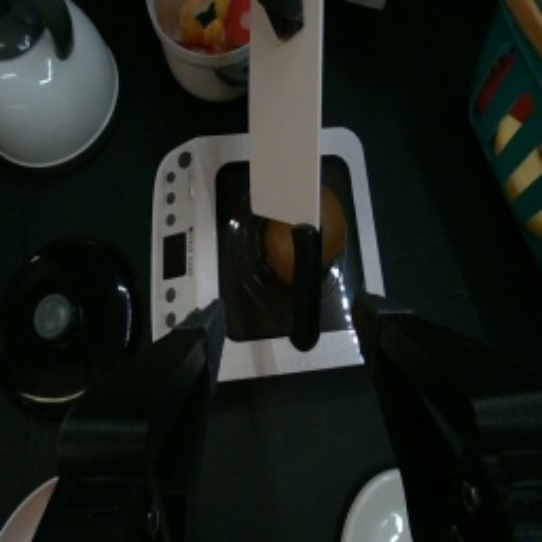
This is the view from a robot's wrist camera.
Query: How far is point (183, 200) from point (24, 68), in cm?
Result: 14.8
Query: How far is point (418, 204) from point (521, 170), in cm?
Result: 8.5
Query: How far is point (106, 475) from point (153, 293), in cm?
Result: 20.7
